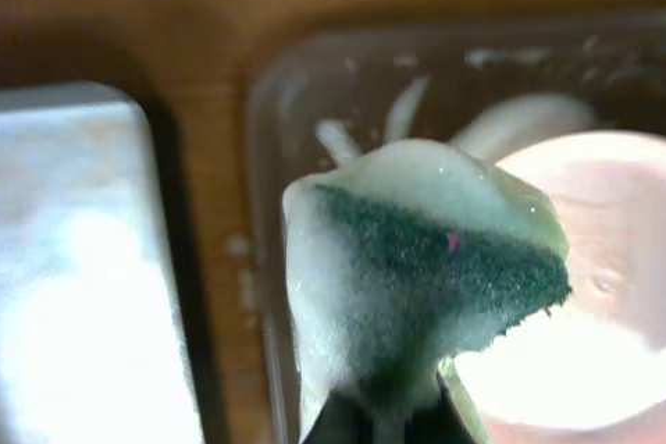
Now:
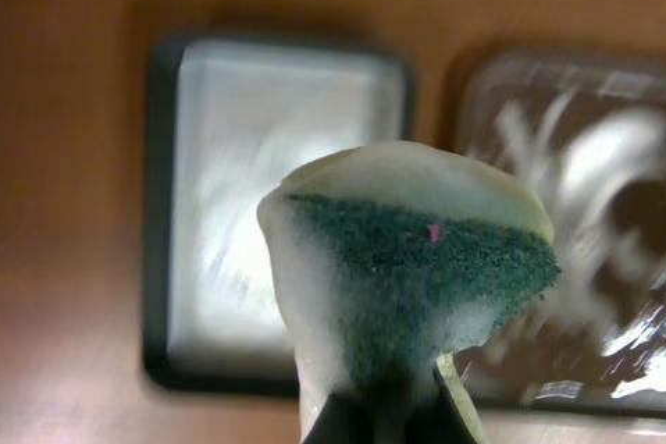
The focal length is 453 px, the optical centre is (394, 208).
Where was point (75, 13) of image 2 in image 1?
out of view
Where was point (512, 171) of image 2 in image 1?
hidden
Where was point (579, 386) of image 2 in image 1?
out of view
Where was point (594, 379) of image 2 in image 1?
out of view
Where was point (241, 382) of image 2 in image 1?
out of view
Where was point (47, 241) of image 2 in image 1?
out of view
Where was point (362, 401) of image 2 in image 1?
on the gripper
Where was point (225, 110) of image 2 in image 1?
out of view
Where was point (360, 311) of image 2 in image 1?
moved
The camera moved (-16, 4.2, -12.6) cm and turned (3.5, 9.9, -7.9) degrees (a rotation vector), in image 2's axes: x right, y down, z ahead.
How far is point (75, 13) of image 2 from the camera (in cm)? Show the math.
Match in image 1: out of view, so can't triangulate
Depth by eye ≈ 33.7 cm
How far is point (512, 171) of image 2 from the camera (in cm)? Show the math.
Match in image 1: hidden, so can't triangulate
Depth by eye ≈ 36.8 cm
